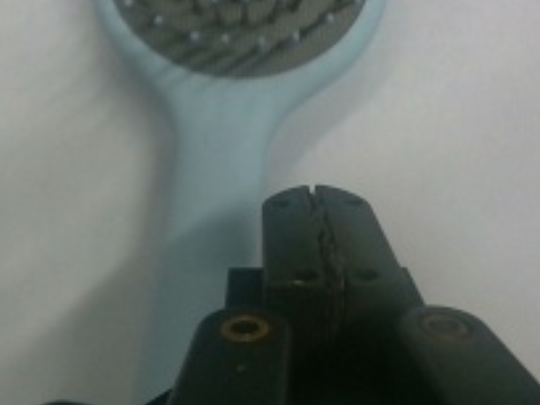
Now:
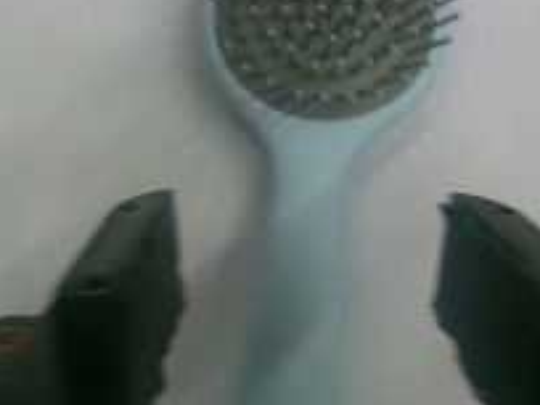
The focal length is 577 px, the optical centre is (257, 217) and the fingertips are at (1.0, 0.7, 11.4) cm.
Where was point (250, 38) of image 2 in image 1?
out of view
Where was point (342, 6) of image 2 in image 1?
out of view
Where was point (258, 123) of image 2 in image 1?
[158, 83]
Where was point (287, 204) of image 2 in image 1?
[192, 182]
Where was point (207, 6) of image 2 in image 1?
out of view
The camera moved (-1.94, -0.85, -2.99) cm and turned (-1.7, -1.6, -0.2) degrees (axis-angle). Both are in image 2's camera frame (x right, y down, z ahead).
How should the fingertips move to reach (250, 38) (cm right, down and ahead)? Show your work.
In image 1: out of view, so can't triangulate
Estimated depth ≈ 15.8 cm
Right of the camera = (x - centre x) · depth / focal length = (250 - 257) · 15.8 / 577 = -0.2 cm
Down from the camera = (y - centre y) · depth / focal length = (38 - 217) · 15.8 / 577 = -4.9 cm
Offset = (right, down, depth) - fingertips = (-0.2, -4.9, 15.8) - (1.0, 0.7, 11.4) = (-1.2, -5.6, 4.4) cm
Would the fingertips close on that exact spot? no
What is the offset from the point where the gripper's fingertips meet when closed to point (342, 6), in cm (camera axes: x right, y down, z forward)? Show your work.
In image 1: out of view, so can't triangulate
Estimated depth ≈ 15.6 cm
Right of the camera = (x - centre x) · depth / focal length = (342 - 257) · 15.6 / 577 = 2.3 cm
Down from the camera = (y - centre y) · depth / focal length = (6 - 217) · 15.6 / 577 = -5.7 cm
Offset = (right, down, depth) - fingertips = (2.3, -5.7, 15.6) - (1.0, 0.7, 11.4) = (1.3, -6.4, 4.2) cm
Would the fingertips close on that exact spot? no
